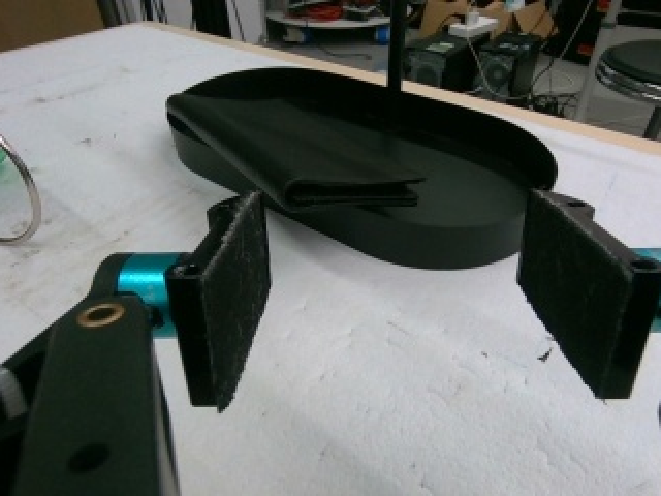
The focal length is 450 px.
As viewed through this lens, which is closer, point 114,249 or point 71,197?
point 114,249

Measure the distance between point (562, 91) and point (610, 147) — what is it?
80.62 inches

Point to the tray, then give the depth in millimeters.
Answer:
[459, 242], 229 millimeters

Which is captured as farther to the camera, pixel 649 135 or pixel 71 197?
pixel 649 135

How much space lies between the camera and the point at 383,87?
1.212 feet

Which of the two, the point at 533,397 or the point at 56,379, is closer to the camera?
the point at 56,379

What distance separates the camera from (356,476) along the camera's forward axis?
0.161 metres

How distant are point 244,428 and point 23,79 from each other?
0.501 meters

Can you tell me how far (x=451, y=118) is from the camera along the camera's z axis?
1.125 ft

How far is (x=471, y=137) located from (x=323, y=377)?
0.753 ft

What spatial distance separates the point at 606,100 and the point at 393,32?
214.3cm

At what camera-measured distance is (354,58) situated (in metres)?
2.546

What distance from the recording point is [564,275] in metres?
0.088

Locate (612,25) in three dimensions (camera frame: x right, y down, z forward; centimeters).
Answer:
(91.1, -71.8, 138.1)

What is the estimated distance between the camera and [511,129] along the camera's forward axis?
1.020 ft

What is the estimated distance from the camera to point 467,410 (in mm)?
179

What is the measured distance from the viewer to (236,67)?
513mm

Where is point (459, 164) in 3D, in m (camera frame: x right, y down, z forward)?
(0.097, -0.063, 0.330)
